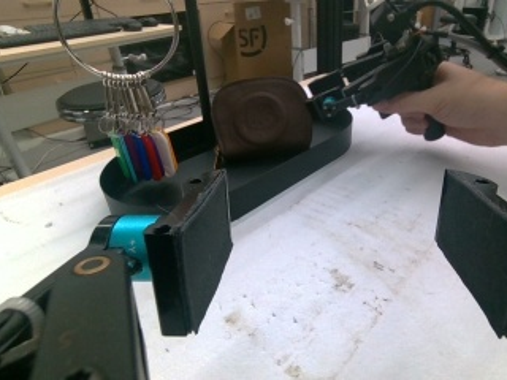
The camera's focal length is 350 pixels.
### Does the brown leather pouch have a width larger than 20 cm? Yes or no?
No

### Say which is more distant from the camera: the brown leather pouch or the stool. Use a full sentence.
Looking at the brown leather pouch and the stool, the one further back is the stool.

### Kindly provide the distance between the stool at [81, 103] and the brown leather pouch at [260, 114]. Use a full sentence.
As the crow flies, the stool at [81, 103] to the brown leather pouch at [260, 114] is 91.1 cm.

